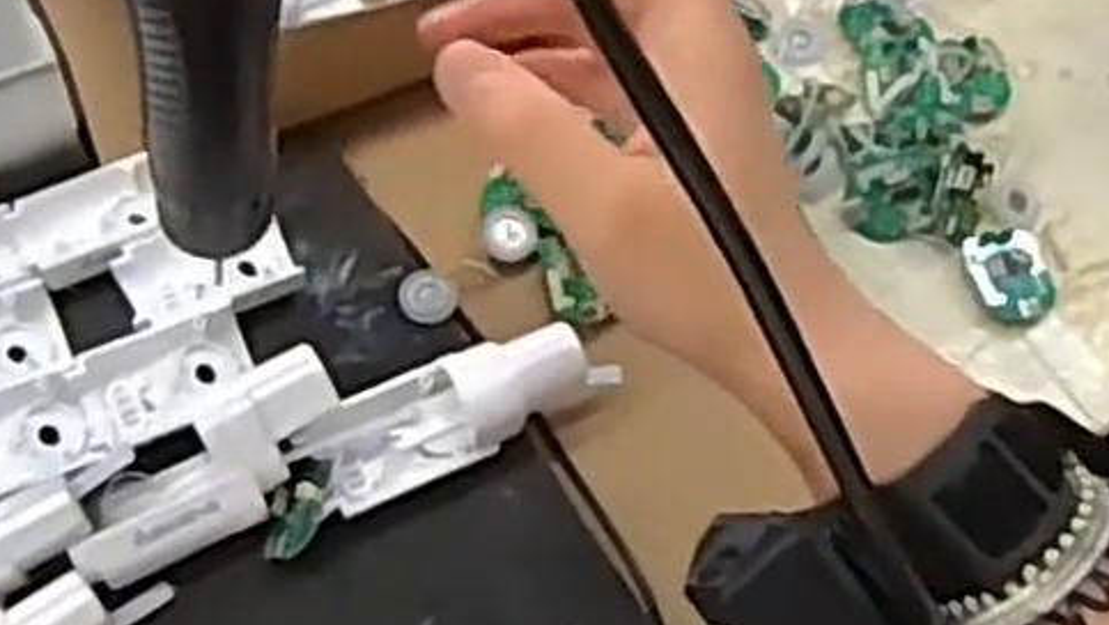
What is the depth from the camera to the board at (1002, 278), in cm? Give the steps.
Edges: (988, 229), (1031, 327)
True size across the view ≈ 3.8 cm
Size in pixels = sqrt((1031 - 988)^2 + (327 - 229)^2) = 107 px
Focal length ≈ 1540 px
Depth = focal length * true size / size in pixels = 1540 * 3.8 / 107 = 54.7 cm
